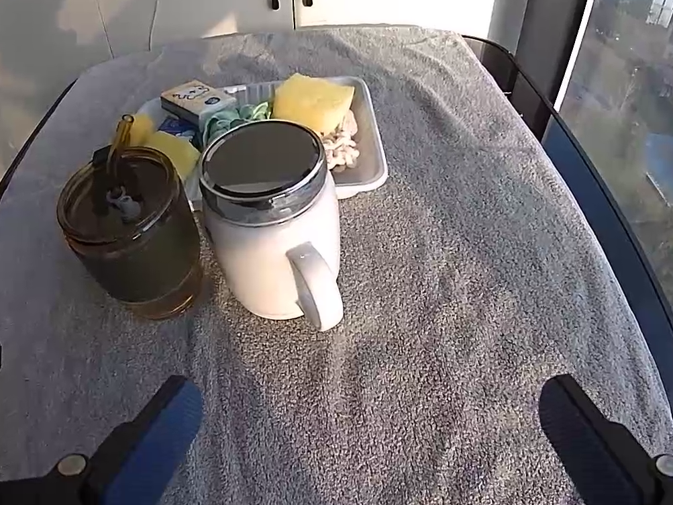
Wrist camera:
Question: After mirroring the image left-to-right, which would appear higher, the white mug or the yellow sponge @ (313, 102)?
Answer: The yellow sponge

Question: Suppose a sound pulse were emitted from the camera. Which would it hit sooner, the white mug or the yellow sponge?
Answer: The white mug

